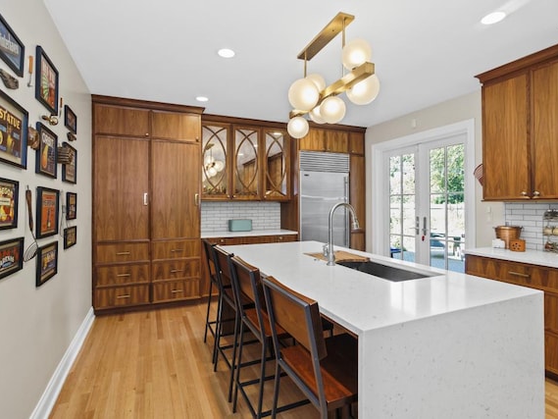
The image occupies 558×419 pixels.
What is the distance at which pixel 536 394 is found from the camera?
143cm

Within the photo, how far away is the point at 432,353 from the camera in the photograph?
3.99 feet

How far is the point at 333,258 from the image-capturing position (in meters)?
2.23

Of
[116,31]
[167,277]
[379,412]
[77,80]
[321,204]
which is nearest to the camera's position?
[379,412]

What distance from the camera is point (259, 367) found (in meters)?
2.58

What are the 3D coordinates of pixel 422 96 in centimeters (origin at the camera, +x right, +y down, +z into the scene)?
(162, -128, 372)

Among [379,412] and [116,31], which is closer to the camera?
[379,412]

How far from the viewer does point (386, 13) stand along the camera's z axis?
2.12m

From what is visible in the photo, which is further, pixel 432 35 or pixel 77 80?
pixel 77 80

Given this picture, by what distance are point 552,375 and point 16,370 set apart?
3344mm

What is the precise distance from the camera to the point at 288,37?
7.99 ft

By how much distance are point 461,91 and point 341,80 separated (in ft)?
7.71

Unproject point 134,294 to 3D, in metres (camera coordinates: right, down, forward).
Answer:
(-1.69, 1.00, 3.88)

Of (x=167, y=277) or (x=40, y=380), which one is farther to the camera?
(x=167, y=277)

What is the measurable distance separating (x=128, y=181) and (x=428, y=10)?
11.0ft

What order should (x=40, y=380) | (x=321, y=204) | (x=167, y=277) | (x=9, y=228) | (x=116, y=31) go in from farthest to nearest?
(x=321, y=204) → (x=167, y=277) → (x=116, y=31) → (x=40, y=380) → (x=9, y=228)

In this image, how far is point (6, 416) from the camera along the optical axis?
1.49 meters

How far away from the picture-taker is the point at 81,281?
3.17 metres

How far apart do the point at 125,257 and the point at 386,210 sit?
3625 mm

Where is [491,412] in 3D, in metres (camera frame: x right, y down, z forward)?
(0.87, 0.83, 1.34)

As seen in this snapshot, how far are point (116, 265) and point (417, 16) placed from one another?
147 inches

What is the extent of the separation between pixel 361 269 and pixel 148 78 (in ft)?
8.77

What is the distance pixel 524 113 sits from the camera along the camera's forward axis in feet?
9.09
